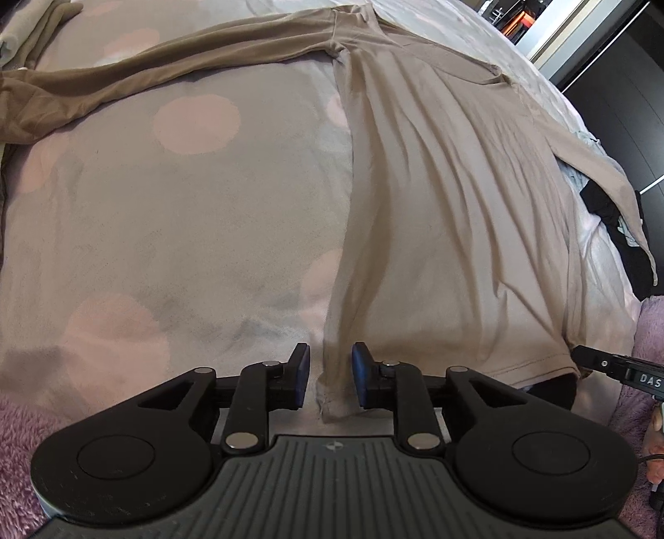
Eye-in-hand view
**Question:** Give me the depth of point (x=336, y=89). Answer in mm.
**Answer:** I'd estimate 264 millimetres.

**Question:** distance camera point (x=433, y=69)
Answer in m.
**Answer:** Close to 0.355 metres.

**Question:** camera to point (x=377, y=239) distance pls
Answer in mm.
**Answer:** It's 204 millimetres away.

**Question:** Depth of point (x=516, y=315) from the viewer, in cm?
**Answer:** It's about 21.8 centimetres away.

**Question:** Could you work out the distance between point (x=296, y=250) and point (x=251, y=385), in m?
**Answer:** Best guess: 0.116 metres.

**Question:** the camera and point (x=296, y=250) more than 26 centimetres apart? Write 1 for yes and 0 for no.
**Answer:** 0

